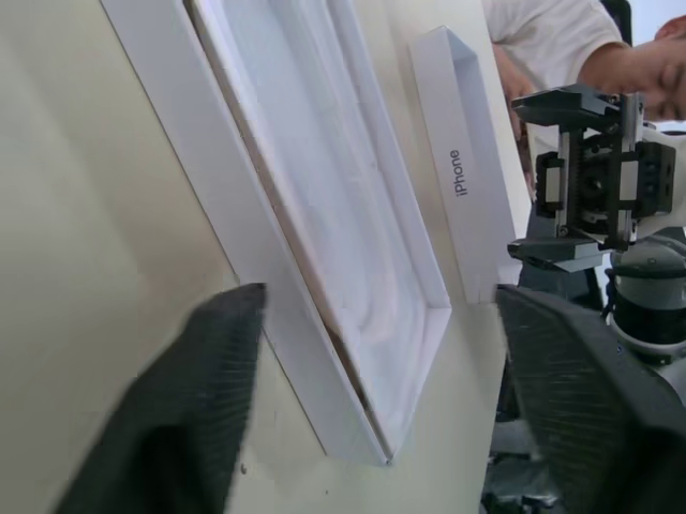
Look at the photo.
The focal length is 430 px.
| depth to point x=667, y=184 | 0.203 m |
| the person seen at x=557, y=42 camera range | 0.909 m |
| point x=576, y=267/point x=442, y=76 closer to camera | point x=576, y=267 |
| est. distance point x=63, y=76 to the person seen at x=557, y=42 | 1.065 m |
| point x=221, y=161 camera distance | 0.104 m |
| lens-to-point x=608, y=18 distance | 0.895 m |
